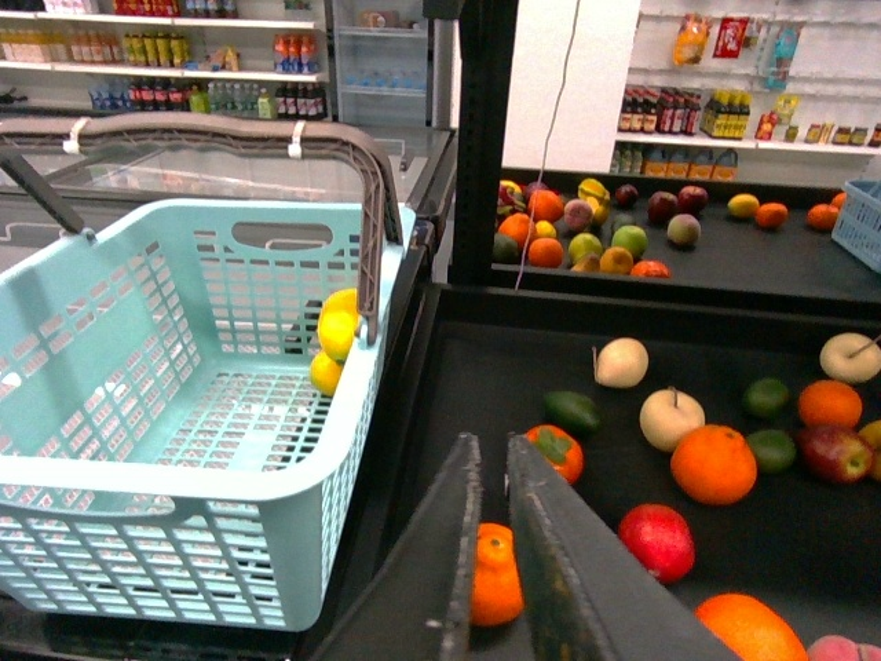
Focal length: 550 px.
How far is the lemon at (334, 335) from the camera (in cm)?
51.5
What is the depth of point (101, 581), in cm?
32.6
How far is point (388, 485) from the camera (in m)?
0.567
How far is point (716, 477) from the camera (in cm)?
64.3
